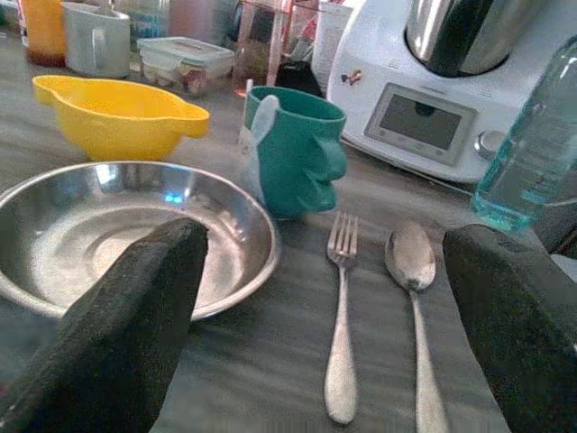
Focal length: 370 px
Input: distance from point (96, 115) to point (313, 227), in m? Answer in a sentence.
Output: Measured in 3D, the distance from point (96, 115) to point (313, 227) is 0.188m.
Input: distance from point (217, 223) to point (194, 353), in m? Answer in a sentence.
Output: Measured in 3D, the distance from point (217, 223) to point (194, 353) is 0.103m.
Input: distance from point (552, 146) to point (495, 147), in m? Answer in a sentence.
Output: Measured in 3D, the distance from point (552, 146) to point (495, 147) is 0.084m.
